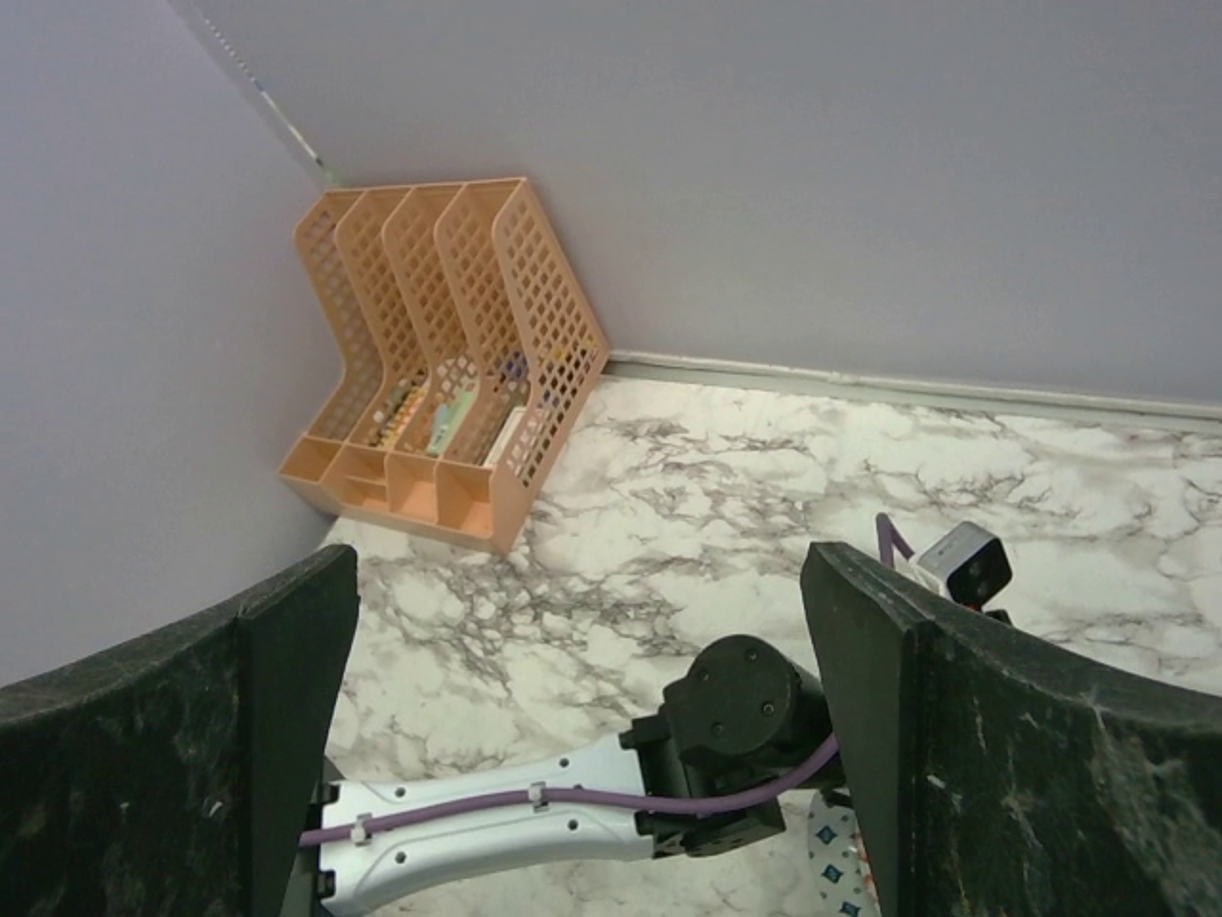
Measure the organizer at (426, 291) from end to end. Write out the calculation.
Actual size: about 40.8 cm
Opposite edges: (437, 538), (457, 183)
Apparent size = sqrt((457 - 437)^2 + (538 - 183)^2) = 356 px
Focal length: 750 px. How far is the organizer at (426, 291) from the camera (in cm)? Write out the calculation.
Distance from the camera = focal length * actual size / apparent size = 750 * 40.8 / 356 = 86.0 cm
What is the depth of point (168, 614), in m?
0.87
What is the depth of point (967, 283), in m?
0.69
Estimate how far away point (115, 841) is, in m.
0.07
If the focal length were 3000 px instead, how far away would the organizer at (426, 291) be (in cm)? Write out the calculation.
Distance from the camera = focal length * actual size / apparent size = 3000 * 40.8 / 356 = 343.8 cm
